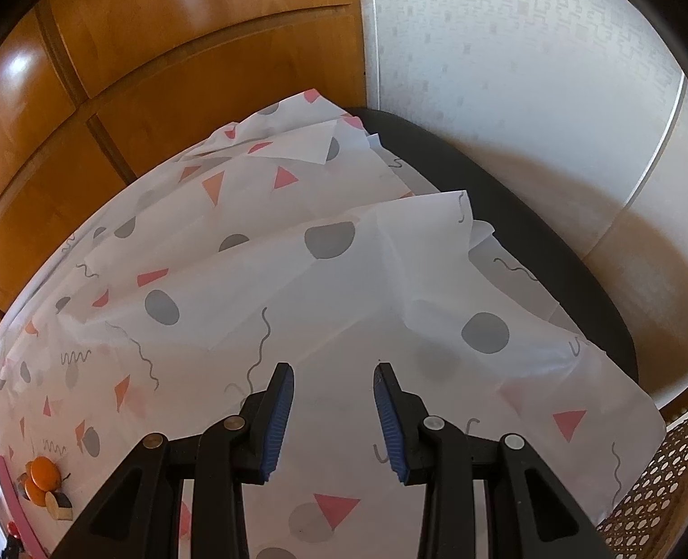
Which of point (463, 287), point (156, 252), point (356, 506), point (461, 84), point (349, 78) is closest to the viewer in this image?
point (356, 506)

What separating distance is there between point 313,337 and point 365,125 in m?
0.30

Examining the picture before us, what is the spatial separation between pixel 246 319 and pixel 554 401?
0.23 metres

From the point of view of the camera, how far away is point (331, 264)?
6.62 inches

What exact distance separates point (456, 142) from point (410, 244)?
0.25m

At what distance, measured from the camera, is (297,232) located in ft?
0.54

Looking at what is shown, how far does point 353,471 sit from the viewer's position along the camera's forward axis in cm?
13.9

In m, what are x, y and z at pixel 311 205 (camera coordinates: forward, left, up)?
(0.247, 0.029, 0.068)

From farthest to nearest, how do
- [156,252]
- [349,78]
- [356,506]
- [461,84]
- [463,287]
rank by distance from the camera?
1. [349,78]
2. [461,84]
3. [156,252]
4. [463,287]
5. [356,506]

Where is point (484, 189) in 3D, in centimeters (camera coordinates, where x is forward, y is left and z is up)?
(26.3, -15.3, 10.0)

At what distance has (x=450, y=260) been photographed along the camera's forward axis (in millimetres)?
184

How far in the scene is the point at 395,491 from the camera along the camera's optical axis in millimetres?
130

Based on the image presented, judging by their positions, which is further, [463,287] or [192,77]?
[192,77]

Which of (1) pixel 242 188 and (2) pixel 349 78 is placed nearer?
(1) pixel 242 188

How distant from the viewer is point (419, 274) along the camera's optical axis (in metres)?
0.16

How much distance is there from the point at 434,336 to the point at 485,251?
10.2cm

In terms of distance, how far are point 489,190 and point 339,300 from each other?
8.47 inches

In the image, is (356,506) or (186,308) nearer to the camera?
(356,506)

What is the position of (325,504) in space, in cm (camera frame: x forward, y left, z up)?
(12.8, 1.0, -13.7)

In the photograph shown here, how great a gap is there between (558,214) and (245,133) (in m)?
0.36

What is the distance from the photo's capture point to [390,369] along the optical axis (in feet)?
0.35

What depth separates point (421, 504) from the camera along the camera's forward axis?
0.12m

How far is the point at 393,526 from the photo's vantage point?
0.12 m
